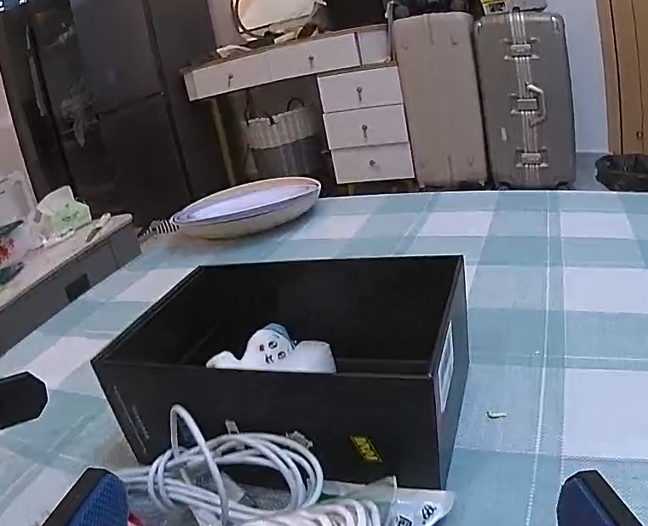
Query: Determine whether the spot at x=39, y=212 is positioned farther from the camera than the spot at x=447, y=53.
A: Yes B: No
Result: B
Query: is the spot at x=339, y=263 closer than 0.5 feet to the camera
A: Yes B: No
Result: B
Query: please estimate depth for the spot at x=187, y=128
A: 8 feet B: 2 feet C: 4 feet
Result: A
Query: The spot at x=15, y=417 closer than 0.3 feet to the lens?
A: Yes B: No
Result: B
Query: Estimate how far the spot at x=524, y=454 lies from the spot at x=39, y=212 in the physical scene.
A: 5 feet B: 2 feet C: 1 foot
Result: A
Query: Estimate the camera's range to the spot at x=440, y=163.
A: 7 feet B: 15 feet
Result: A
